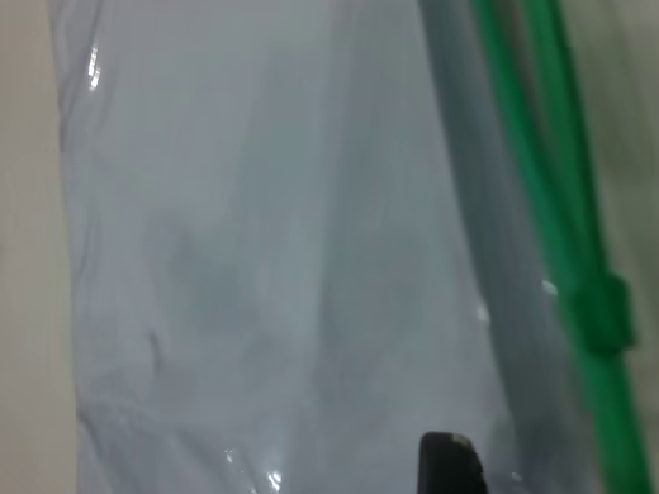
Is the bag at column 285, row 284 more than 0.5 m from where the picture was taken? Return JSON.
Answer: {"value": false}
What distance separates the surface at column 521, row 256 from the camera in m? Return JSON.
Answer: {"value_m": 0.164}
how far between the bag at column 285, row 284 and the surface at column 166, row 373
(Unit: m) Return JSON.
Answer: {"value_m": 0.071}
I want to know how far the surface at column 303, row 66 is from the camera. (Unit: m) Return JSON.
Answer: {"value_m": 0.221}
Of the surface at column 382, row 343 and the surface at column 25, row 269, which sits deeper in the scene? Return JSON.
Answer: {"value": "surface at column 25, row 269"}
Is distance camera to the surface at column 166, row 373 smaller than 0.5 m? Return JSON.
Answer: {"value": true}
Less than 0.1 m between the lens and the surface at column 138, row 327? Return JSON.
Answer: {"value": false}
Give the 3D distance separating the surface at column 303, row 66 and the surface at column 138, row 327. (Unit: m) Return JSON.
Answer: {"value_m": 0.119}
